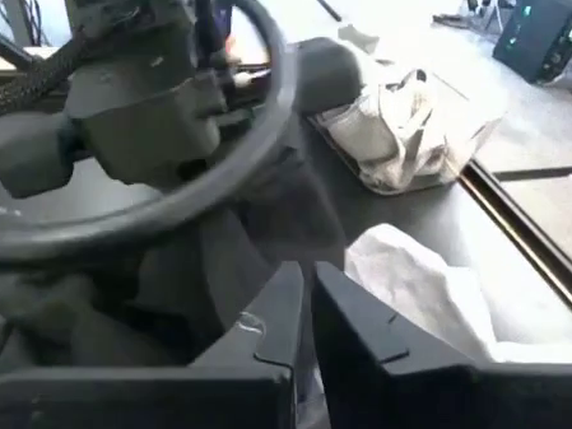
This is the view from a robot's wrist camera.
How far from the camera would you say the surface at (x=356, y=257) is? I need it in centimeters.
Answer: about 39.9 cm
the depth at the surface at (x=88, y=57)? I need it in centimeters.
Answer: about 17.2 cm
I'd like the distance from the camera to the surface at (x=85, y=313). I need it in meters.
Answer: about 0.261 m
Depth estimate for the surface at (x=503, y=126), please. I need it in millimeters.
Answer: about 2413 mm
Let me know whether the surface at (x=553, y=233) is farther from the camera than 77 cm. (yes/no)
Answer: yes
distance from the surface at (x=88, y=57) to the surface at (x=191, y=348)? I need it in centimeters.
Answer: about 18.7 cm
